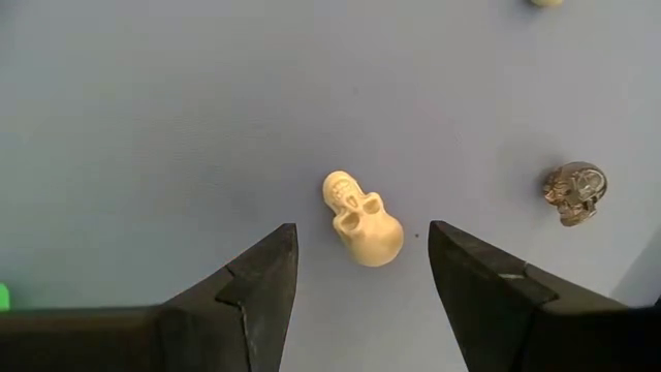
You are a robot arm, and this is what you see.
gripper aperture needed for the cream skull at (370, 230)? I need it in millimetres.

17 mm.

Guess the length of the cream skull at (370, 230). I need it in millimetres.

35 mm.

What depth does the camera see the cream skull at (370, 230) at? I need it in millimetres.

106 mm.

